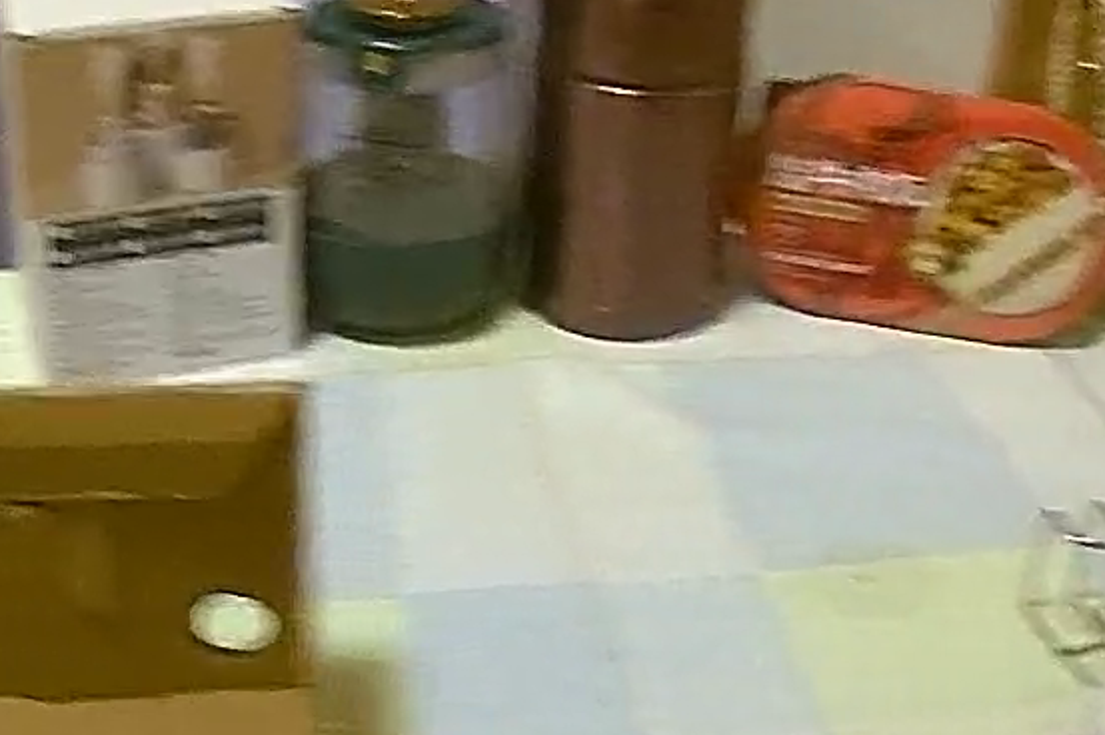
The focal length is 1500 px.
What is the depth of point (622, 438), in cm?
68.6
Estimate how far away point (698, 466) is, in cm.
67.3
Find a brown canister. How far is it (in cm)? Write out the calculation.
Pixel: (646, 16)
Opposite edges: (537, 130), (733, 142)
Size in the image = sqrt((733 - 537)**2 + (142 - 130)**2) = 196 px
True size ~ 9.8 cm
Distance = focal length * true size / size in the image = 1500 * 9.8 / 196 = 75.0 cm
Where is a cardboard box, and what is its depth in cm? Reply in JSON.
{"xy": [146, 78], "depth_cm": 61.5}
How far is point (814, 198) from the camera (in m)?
0.785
